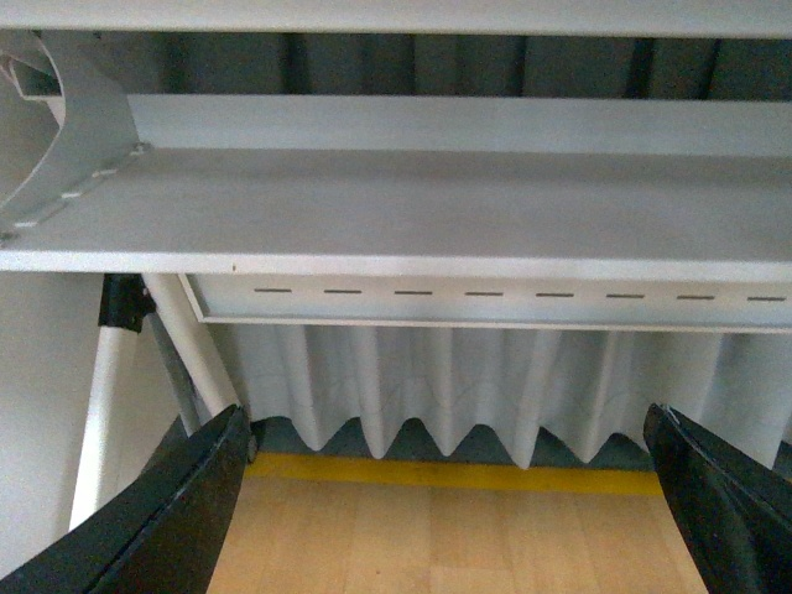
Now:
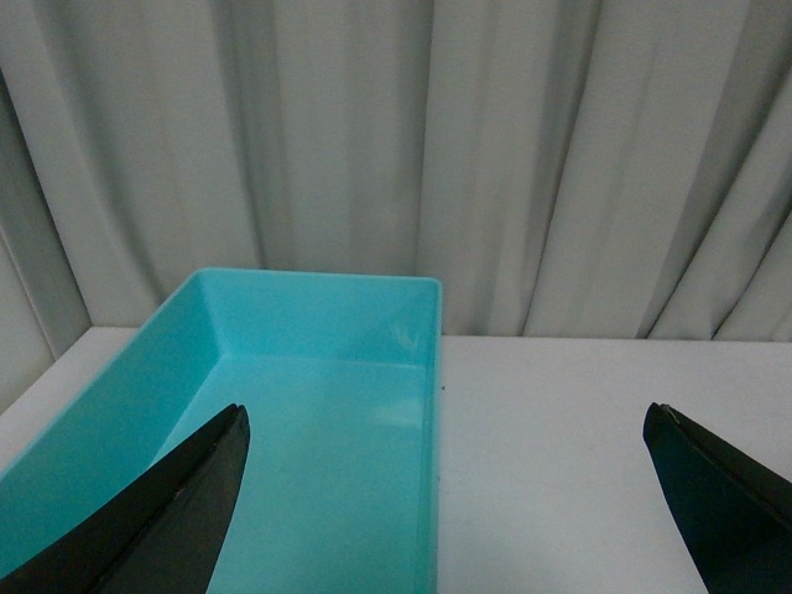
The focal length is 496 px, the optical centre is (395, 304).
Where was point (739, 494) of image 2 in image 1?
on the gripper
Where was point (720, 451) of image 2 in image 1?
on the gripper
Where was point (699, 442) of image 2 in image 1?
on the gripper
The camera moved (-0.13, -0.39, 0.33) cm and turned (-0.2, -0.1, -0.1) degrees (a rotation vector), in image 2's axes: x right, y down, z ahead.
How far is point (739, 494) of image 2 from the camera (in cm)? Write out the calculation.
Match in image 1: it moves with the camera, so can't triangulate
Depth ≈ 7.7 cm
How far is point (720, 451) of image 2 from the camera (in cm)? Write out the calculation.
Match in image 1: it moves with the camera, so can't triangulate
Depth ≈ 8.4 cm
